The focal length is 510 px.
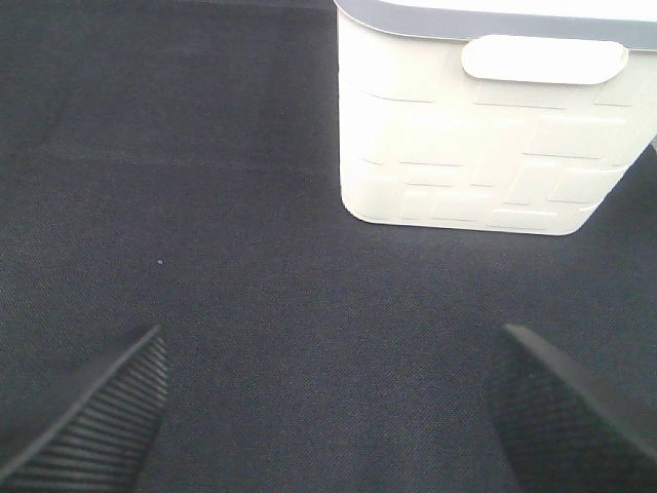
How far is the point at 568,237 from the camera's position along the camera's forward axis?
0.46 m

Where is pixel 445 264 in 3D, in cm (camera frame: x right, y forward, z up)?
(9.8, 43.4, -3.0)

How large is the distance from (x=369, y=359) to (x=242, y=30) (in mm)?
456

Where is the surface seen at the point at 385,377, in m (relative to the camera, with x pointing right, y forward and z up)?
(0.041, 0.370, -0.107)

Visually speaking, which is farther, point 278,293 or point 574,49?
point 278,293

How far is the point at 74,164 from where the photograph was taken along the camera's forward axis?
0.49 metres

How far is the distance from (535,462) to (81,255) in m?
0.41

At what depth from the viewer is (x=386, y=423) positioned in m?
0.35

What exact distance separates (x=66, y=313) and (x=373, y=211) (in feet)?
0.83

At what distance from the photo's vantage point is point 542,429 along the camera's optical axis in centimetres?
9.8

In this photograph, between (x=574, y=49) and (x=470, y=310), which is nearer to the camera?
(x=574, y=49)

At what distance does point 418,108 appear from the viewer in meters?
0.34

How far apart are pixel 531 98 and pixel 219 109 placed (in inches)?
13.16

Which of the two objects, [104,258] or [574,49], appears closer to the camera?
[574,49]

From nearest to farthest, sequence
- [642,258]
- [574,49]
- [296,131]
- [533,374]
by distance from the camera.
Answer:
[533,374], [574,49], [642,258], [296,131]

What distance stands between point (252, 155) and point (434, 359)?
26.2 centimetres

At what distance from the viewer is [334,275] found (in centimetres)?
42.3

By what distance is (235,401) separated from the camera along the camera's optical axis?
0.36 metres

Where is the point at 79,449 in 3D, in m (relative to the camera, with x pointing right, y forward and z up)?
(-0.039, 0.082, -0.035)

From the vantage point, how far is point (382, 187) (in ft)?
1.34

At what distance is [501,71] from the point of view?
30.0 cm

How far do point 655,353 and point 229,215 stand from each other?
0.36m

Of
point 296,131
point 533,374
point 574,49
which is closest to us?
point 533,374
